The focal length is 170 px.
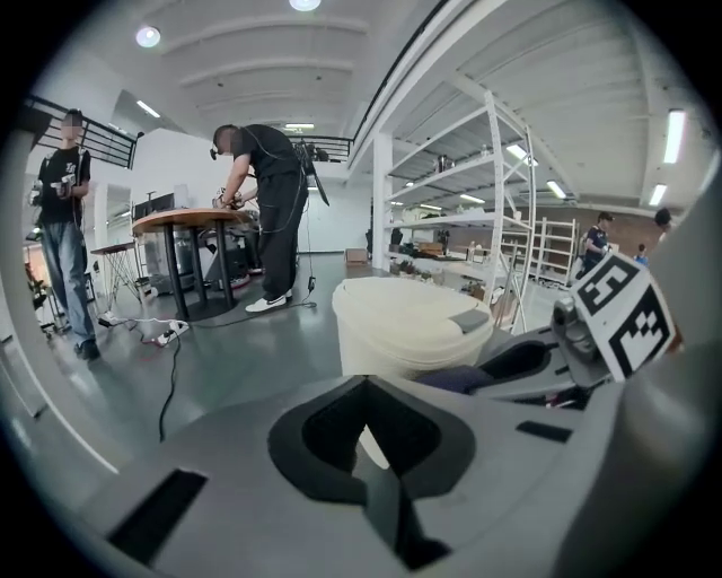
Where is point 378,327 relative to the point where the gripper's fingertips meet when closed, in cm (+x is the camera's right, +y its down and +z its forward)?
(1.1, -0.9, 9.1)

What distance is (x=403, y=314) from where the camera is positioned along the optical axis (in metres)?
0.21

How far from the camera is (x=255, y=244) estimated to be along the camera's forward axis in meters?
2.33

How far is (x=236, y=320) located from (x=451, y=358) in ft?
4.28

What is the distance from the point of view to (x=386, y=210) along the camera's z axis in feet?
8.41

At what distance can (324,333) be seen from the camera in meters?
0.94

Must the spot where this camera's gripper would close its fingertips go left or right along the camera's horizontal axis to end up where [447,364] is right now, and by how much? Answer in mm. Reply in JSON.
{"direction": "right", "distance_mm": 86}

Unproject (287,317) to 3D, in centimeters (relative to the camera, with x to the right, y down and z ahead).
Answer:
(-52.3, 18.6, 110.9)

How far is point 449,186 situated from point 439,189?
0.491 ft

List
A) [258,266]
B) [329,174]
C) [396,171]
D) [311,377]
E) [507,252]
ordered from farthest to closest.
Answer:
[507,252], [329,174], [258,266], [396,171], [311,377]

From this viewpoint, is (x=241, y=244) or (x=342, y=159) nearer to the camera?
(x=241, y=244)

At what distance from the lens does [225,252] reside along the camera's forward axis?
1.15m

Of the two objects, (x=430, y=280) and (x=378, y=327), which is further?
(x=430, y=280)

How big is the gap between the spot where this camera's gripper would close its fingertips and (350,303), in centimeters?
16.2

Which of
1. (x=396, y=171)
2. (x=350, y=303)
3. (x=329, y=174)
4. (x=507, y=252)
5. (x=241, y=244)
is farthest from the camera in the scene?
(x=507, y=252)

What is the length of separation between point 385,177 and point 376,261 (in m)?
1.40

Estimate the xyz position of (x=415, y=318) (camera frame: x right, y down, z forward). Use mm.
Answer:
(62, 33, 193)

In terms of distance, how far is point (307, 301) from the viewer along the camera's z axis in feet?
4.63

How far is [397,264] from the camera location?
2.91 m

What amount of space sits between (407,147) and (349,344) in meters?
3.96

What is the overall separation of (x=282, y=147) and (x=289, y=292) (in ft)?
3.67

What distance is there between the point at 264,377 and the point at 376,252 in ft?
8.40

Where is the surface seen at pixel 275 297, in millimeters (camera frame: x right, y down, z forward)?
(-655, 50, 1197)

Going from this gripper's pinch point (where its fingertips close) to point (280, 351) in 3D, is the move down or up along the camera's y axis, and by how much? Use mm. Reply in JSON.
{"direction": "down", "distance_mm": 243}

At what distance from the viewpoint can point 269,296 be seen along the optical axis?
3.864 feet

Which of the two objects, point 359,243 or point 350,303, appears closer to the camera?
point 350,303

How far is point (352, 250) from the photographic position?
3130 mm
